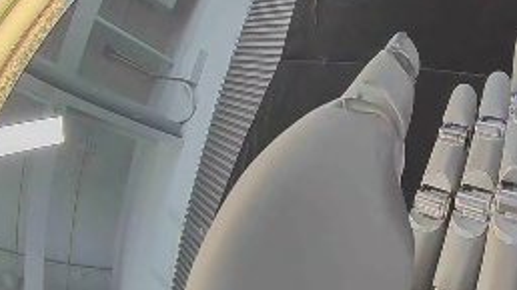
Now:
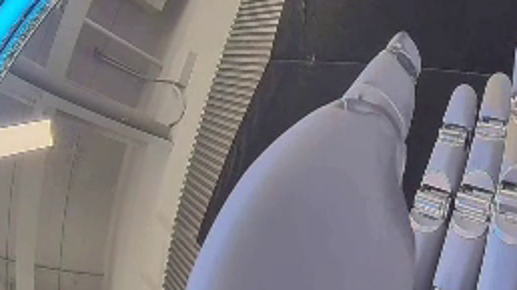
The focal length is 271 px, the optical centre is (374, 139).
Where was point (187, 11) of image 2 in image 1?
[198, 9]
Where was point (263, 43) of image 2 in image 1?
[274, 42]
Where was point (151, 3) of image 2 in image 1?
[161, 1]
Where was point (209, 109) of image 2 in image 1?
[220, 106]
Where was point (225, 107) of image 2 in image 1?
[236, 105]
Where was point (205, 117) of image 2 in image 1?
[216, 114]
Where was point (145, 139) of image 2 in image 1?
[155, 135]
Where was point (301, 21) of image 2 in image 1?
[312, 21]
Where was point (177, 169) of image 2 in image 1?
[188, 165]
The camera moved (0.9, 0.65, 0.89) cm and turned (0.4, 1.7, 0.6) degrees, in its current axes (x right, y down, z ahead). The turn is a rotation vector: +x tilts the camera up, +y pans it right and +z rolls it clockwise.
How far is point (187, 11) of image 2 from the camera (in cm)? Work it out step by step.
Same point in image 1: (198, 9)
Lens distortion: too large to triangulate
Depth by eye ≈ 162.0 cm
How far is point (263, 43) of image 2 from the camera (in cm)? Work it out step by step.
Same point in image 1: (274, 42)
Lens distortion: too large to triangulate
Depth by eye ≈ 116.8 cm
